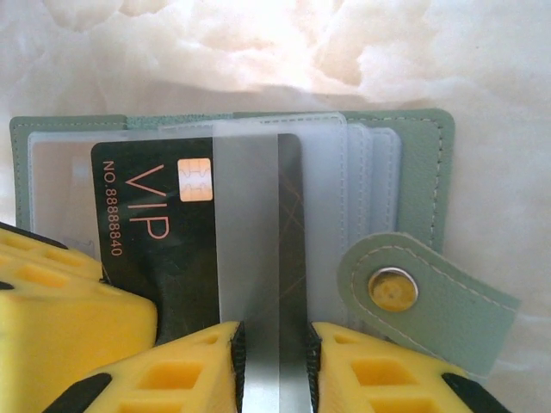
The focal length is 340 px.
### Where does the black card lie, in centimeters, relative to the point between the gripper's closed fingertips? Use camera axes x right, y down, z forward.
(-3.4, -2.1, 0.7)

